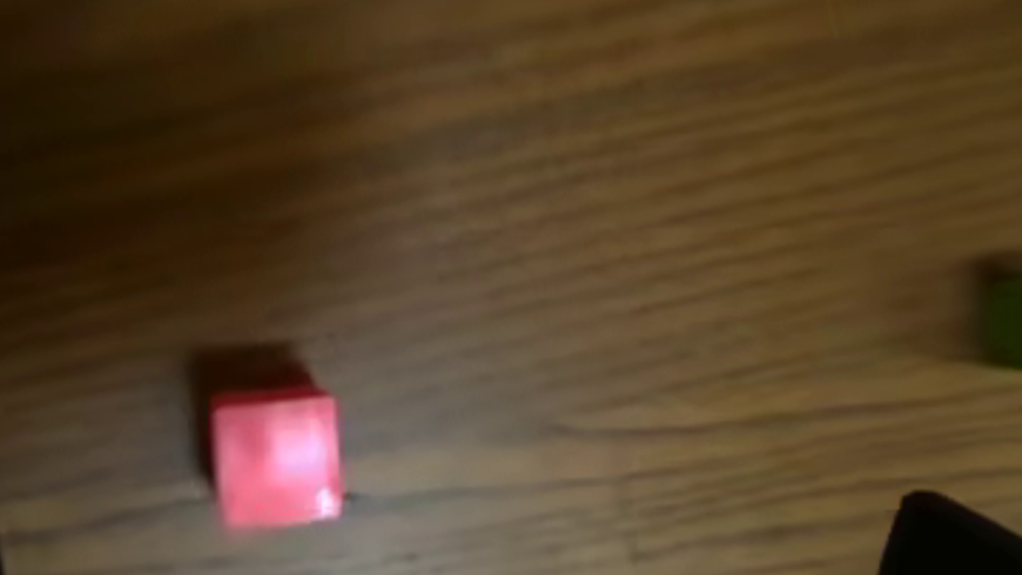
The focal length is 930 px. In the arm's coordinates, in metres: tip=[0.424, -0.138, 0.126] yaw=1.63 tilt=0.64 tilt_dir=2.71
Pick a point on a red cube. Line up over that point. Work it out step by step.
Red cube: at (271, 425)
Spot straight below the gripper: (292, 410)
Gap right in the image ~ -0.005 m
Gap up in the image ~ -0.004 m
Image right, in the arm's axes = (cos(yaw), sin(yaw)) = (cos(1.63), sin(1.63)) = (-0.059, 0.998)
Image up, in the arm's axes = (-sin(yaw), cos(yaw)) = (-0.998, -0.059)
Move = gap right * image right + gap up * image up = -0.005 * (-0.059, 0.998) + (-0.004) * (-0.998, -0.059) = (0.004, -0.005) m
New position = tip + move = (0.424, -0.138) + (0.004, -0.005) = (0.428, -0.143) m
Length of the move = sqrt(0.004**2 + (-0.005)**2) = 0.006 m
Already lined up (within 0.02 m)? 0.006 < 0.02, so yes
